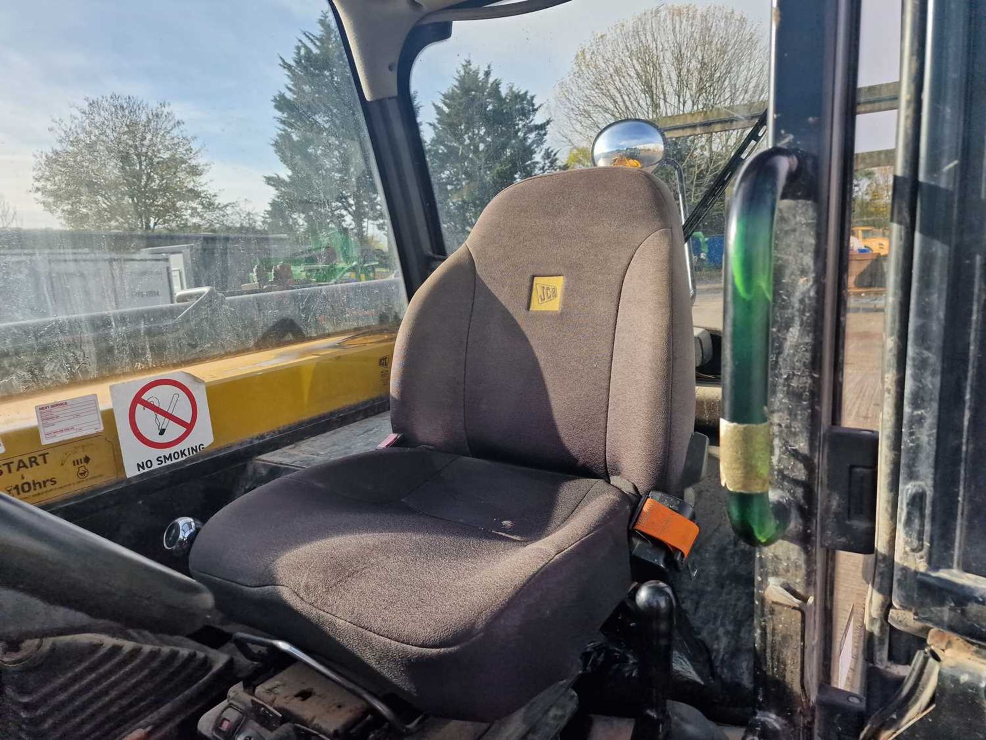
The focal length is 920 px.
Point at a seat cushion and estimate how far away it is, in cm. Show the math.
Pixel: (427, 570)
Edge pixels: (194, 555), (624, 586)
Size in pixels = sqrt((624 - 194)**2 + (586 - 555)**2) = 431 px
Real size ~ 46.1 cm
Distance from the camera = focal length * real size / size in pixels = 920 * 46.1 / 431 = 98.4 cm
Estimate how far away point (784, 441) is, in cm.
73.4
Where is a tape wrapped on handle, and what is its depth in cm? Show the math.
Pixel: (744, 457)
Edge pixels: (740, 424), (749, 493)
Size in pixels = sqrt((749 - 740)**2 + (493 - 424)**2) = 70 px
Real size ~ 5.1 cm
Distance from the camera = focal length * real size / size in pixels = 920 * 5.1 / 70 = 67.0 cm
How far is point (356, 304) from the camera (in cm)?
166.4
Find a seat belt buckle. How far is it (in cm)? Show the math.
Pixel: (666, 522)
Edge pixels: (643, 502), (693, 543)
Size in pixels = sqrt((693 - 643)**2 + (543 - 502)**2) = 65 px
Real size ~ 7.3 cm
Distance from the camera = focal length * real size / size in pixels = 920 * 7.3 / 65 = 103.3 cm
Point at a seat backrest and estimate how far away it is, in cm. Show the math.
Pixel: (559, 333)
Edge pixels: (473, 454), (663, 185)
Size in pixels = sqrt((663 - 473)**2 + (454 - 185)**2) = 329 px
Real size ~ 44.0 cm
Distance from the camera = focal length * real size / size in pixels = 920 * 44.0 / 329 = 123.0 cm
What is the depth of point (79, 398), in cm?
120.8
